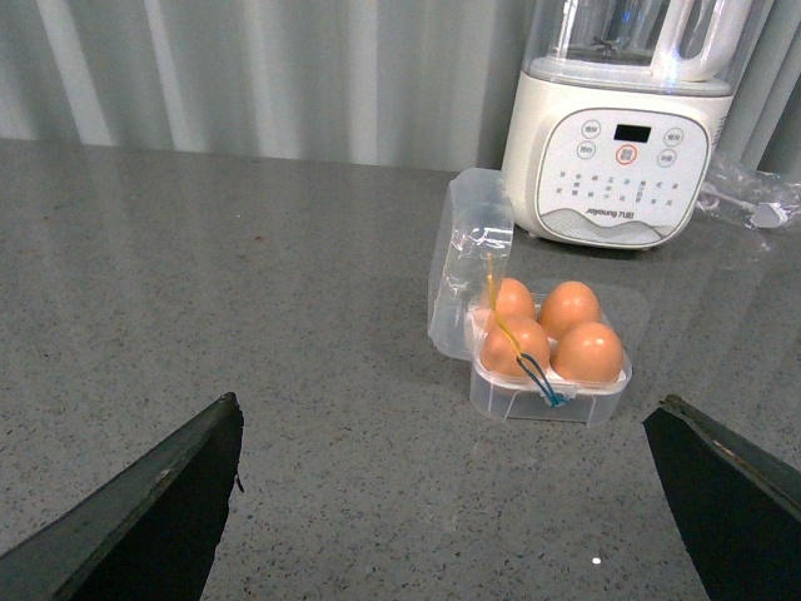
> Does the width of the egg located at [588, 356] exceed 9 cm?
No
